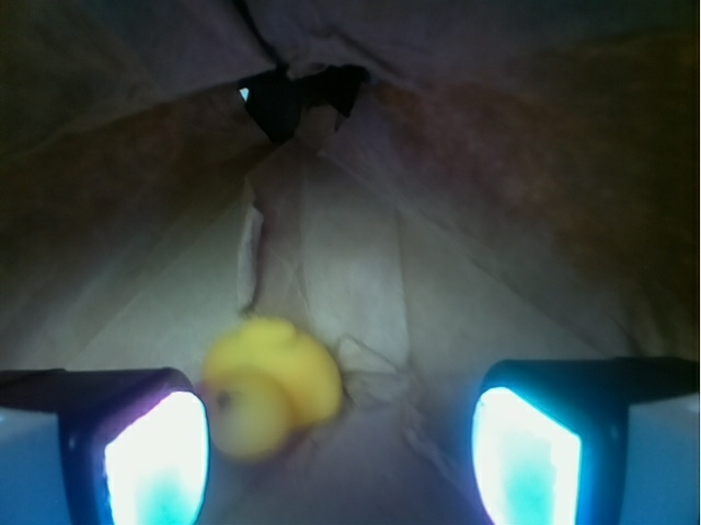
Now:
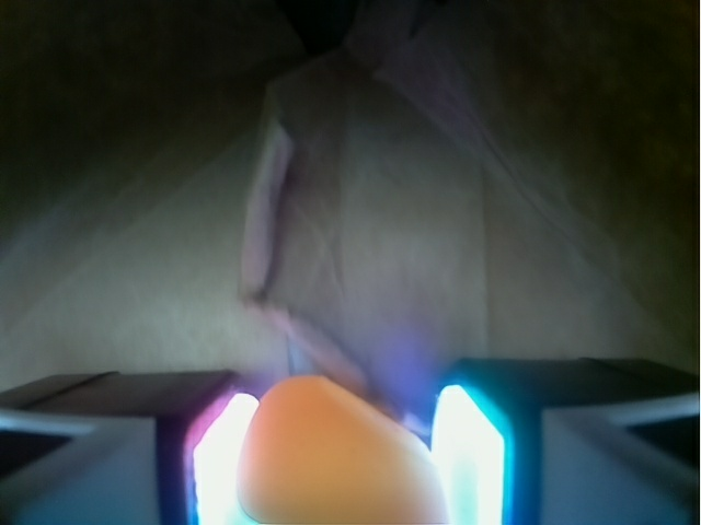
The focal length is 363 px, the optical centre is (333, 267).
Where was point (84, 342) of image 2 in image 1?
[138, 350]
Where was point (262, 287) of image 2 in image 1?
[250, 303]
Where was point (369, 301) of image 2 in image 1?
[324, 306]
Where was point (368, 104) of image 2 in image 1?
[315, 174]
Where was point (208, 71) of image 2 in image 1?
[206, 162]
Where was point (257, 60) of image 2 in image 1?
[239, 151]
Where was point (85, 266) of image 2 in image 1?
[135, 299]
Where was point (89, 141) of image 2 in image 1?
[131, 217]
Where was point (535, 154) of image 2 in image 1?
[429, 198]
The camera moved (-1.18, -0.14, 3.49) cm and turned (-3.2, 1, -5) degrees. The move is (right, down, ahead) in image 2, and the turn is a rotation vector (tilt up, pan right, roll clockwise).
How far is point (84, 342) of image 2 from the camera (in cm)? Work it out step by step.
In image 1: (138, 350)
Lens distortion: too large to triangulate
Depth ≈ 6.5 cm
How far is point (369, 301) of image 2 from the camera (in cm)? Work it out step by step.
In image 1: (324, 306)
Lens distortion: small
Without the rotation = (324, 306) rotated by (3.2, -1, 5) degrees = (315, 284)
Shift in x = 315 - 369 = -54 px
Pixels from centre = 315 - 333 = -18 px
Depth = (focal length · move right - pixels from centre · move ahead) / shift = (363 · (-1.18) - (-18) · 3.49) / (-54) = (-428.34 - (-62.82)) / (-54) = -365.52 / (-54) = 6.8 cm
